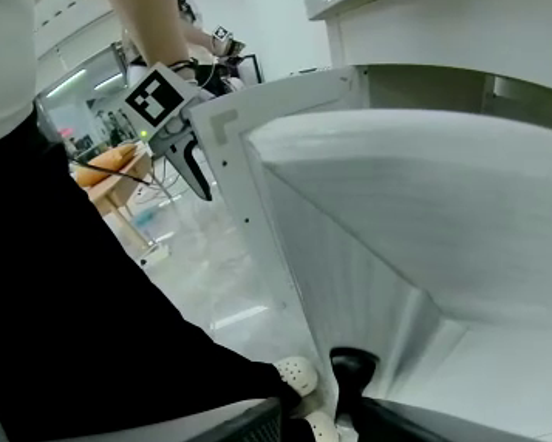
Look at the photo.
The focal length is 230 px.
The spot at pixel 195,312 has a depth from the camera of 96.1 cm.
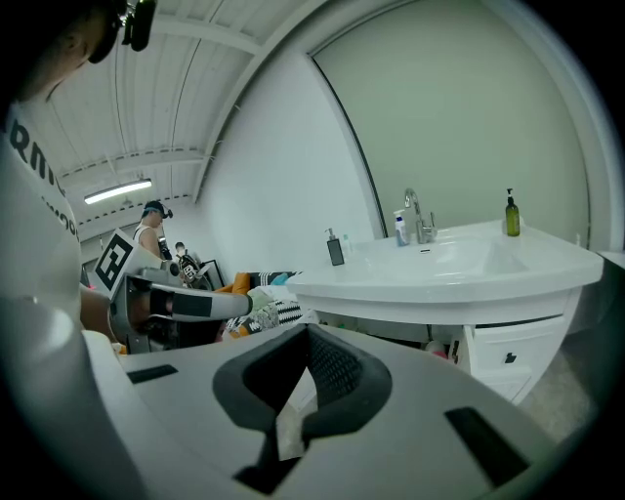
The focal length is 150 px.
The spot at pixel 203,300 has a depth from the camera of 12.5 cm.
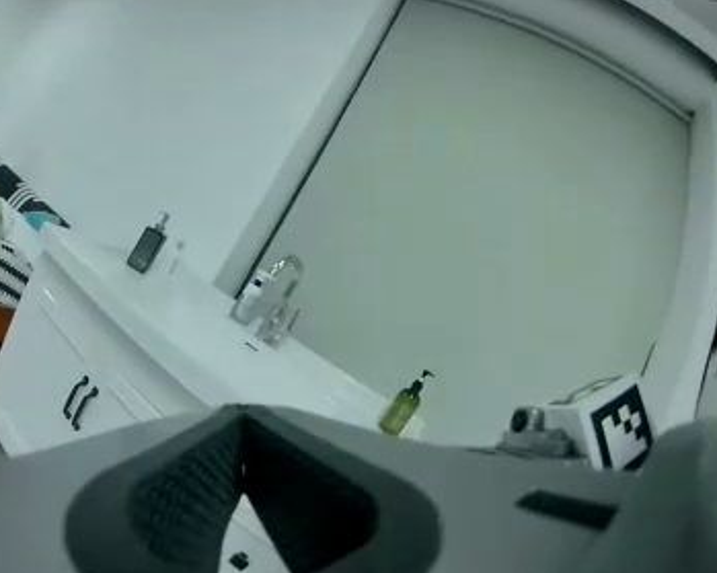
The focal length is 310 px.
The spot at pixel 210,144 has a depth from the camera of 108.9 cm.
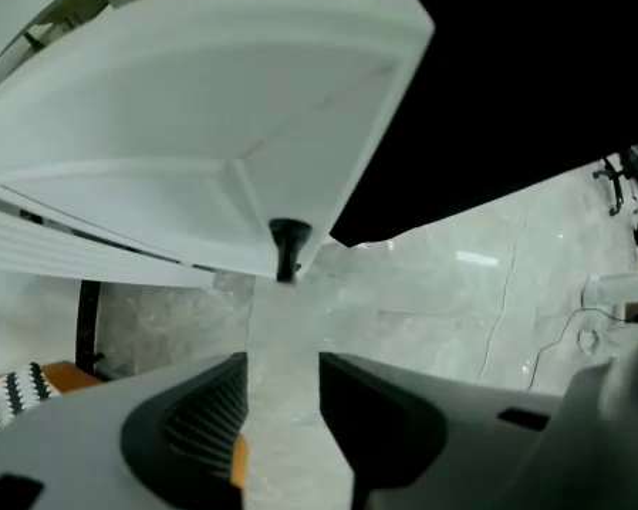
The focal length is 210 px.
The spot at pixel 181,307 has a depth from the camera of 62.1 cm.
